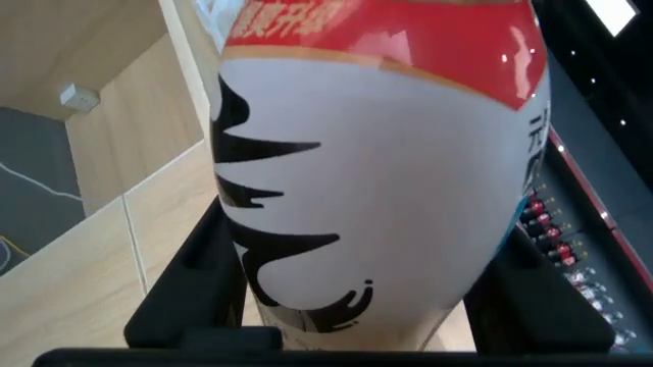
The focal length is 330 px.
Query: Could you check which is nearer to the camera, pixel (197, 93) or pixel (54, 224)?
1: pixel (54, 224)
2: pixel (197, 93)
Result: 2
Query: Checking: how far is pixel (48, 70) from my camera right now?
1: 0.479 meters
2: 0.223 meters
3: 1.026 meters
4: 0.104 meters
Result: 3
Query: Please compare pixel (93, 51) and pixel (136, 291) and say which is nearer to the camera.
1: pixel (136, 291)
2: pixel (93, 51)
Result: 1
Query: Can you tell how far pixel (145, 20) is from the camera?
1: 0.571 meters
2: 3.080 meters
3: 1.756 meters
4: 1.001 meters
Result: 4
